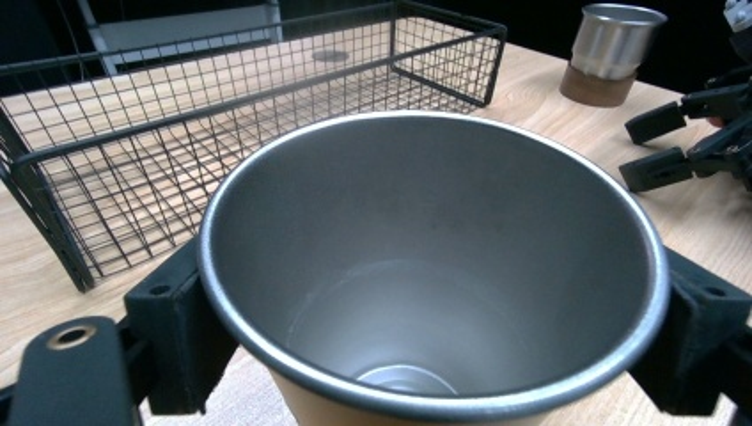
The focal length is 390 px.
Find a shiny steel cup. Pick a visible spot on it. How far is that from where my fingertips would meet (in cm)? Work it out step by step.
Where the fingertips would meet: at (409, 239), depth: about 11.4 cm
Shiny steel cup: at (431, 260), depth: about 12.1 cm
Ahead = object depth - fingertip depth = 12.1 - 11.4 = 0.7 cm
Right of the fingertips: about 0.8 cm
Down from the fingertips: about 0.7 cm
Distance = sqrt(ahead^2 + right^2 + down^2) = sqrt(0.7^2 + 0.8^2 + 0.7^2) = 1.3 cm
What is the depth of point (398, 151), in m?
0.10
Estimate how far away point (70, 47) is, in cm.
158.6
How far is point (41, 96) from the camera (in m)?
0.39
